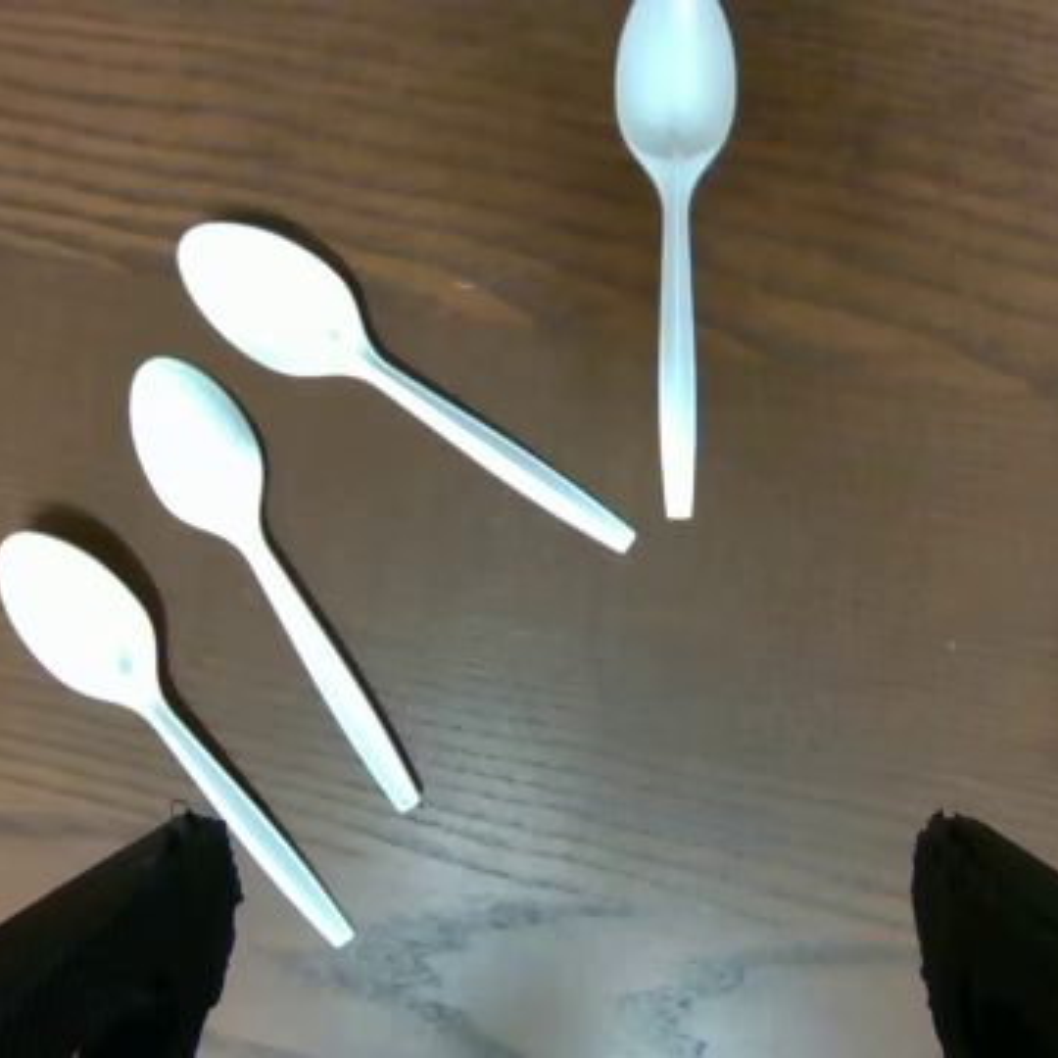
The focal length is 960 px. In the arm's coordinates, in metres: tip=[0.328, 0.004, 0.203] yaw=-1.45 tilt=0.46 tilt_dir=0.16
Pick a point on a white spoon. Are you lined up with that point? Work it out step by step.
White spoon: at (198, 451)
Where the gripper would land: (572, 637)
Offset right in the picture ≈ -0.121 m
Offset up in the picture ≈ 0.060 m
Picture right, in the arm's axes = (cos(yaw), sin(yaw)) = (cos(-1.45), sin(-1.45)) = (0.121, -0.993)
Picture up, in the arm's axes = (-sin(yaw), cos(yaw)) = (0.993, 0.121)
Move = offset right * picture right + offset up * picture up = -0.121 * (0.121, -0.993) + 0.060 * (0.993, 0.121) = (0.045, 0.127) m
Goal = tip + move = (0.328, 0.004) + (0.045, 0.127) = (0.373, 0.131) m
Length of the move = sqrt(0.045^2 + 0.127^2) = 0.135 m
Lined up (within 0.02 m)? 0.135 >= 0.02, so no
